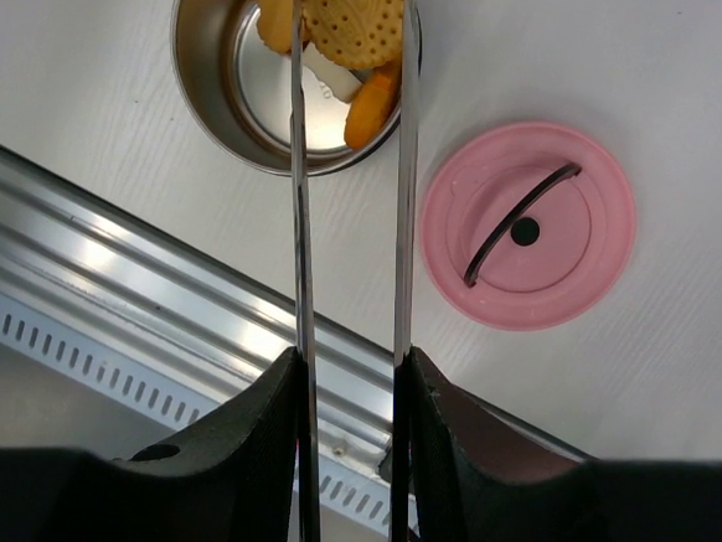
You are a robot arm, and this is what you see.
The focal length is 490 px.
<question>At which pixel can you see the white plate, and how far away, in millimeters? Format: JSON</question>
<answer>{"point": null, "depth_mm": null}</answer>
<question>Along the viewing direction, how far away is the aluminium rail at (130,246) (millimeters)? A rough figure will do. Format: JSON</question>
<answer>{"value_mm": 332}</answer>
<question>is point (640,191) further away than 100 mm from cam
Format: JSON</question>
<answer>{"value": true}</answer>
<question>Point to a pink lid, then give the depth in millimeters. Format: JSON</question>
<answer>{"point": [527, 226], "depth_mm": 280}</answer>
